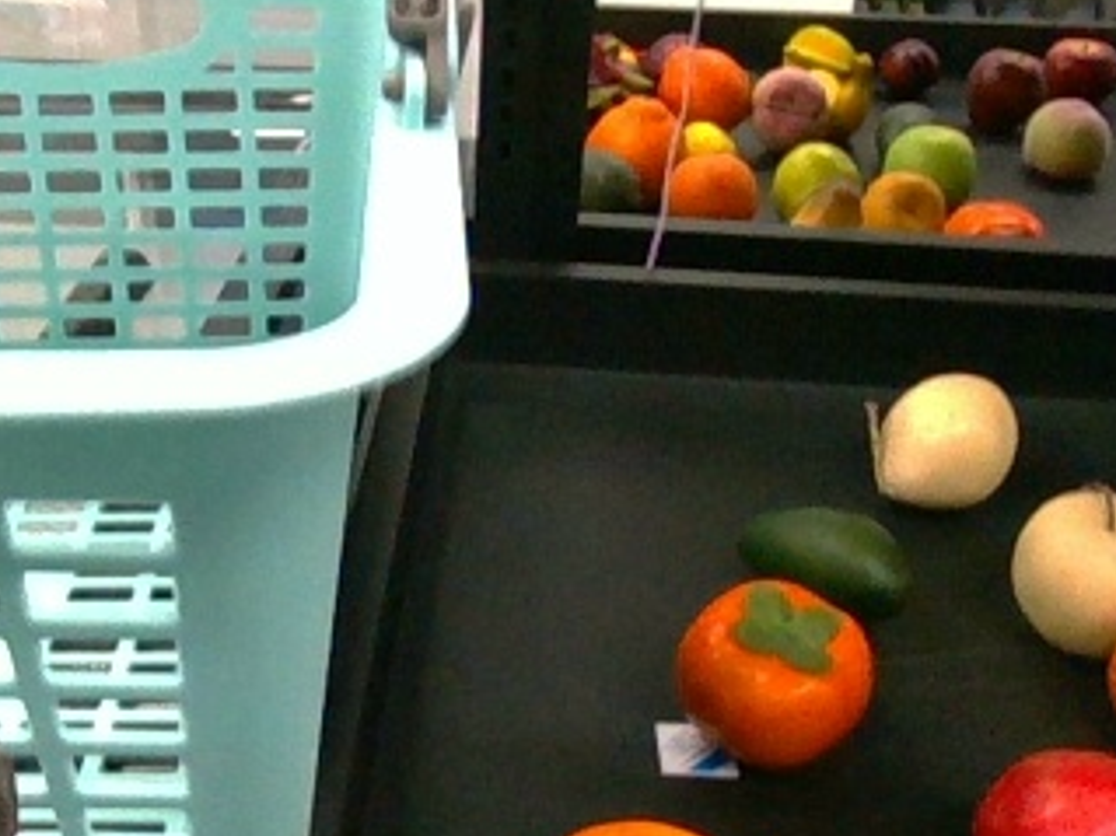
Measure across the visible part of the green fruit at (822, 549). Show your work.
Actual size ≈ 8.8 cm
Edge pixels: (753, 521), (908, 586)
Size in the image = √((908 - 753)² + (586 - 521)²) = 168 px
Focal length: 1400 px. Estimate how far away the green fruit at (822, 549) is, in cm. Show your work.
Distance from the camera = focal length · actual size / size in the image = 1400 · 8.8 / 168 = 73.3 cm
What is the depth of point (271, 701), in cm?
24.8
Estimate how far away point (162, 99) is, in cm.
49.9
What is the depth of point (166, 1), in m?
0.486
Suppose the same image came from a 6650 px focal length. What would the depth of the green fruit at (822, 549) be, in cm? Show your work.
Distance from the camera = focal length · actual size / size in the image = 6650 · 8.8 / 168 = 348.3 cm
